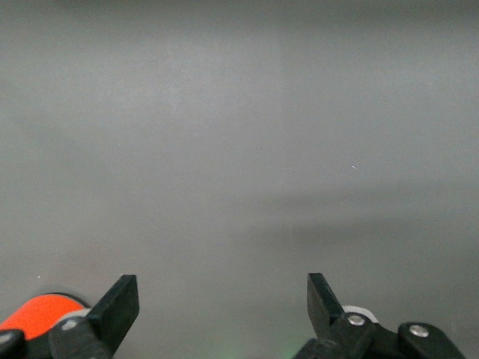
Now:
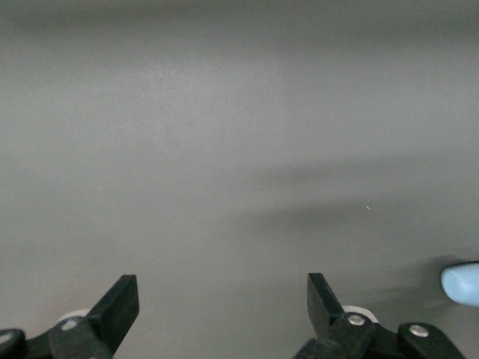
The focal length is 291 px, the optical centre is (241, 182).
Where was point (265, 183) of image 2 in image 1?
[264, 143]
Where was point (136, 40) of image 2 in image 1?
[157, 16]
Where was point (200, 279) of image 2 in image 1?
[205, 229]
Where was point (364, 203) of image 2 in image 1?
[351, 163]
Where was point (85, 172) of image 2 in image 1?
[109, 131]
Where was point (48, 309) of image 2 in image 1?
[70, 255]
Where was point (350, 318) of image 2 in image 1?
on the gripper
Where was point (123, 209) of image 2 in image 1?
[140, 165]
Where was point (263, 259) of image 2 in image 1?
[261, 212]
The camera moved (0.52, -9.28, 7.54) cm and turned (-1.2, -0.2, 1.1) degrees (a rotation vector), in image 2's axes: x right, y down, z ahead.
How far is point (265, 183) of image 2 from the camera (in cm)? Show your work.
Same point in image 1: (264, 143)
Lens distortion: small
Without the rotation = (264, 143) rotated by (1.2, 0.2, -1.1) degrees = (264, 136)
Shift in y = 136 − 183 = -47 px
Pixels from centre = 136 − 182 = -46 px
Depth = (focal length × move down − pixels from centre × move ahead) / shift = (291 × (-9.28) − (-46) × 7.54) / (-47) = (-2700.48 − (-346.84)) / (-47) = -2353.64 / (-47) = 50.1 cm
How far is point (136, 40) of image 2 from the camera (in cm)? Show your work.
Same point in image 1: (157, 16)
Lens distortion: small
Without the rotation = (157, 16) rotated by (1.2, 0.2, -1.1) degrees = (154, 10)
Shift in y = 10 − 40 = -30 px
Pixels from centre = 10 − 182 = -172 px
Depth = (focal length × move down − pixels from centre × move ahead) / shift = (291 × (-9.28) − (-172) × 7.54) / (-30) = (-2700.48 − (-1296.88)) / (-30) = -1403.6 / (-30) = 46.8 cm
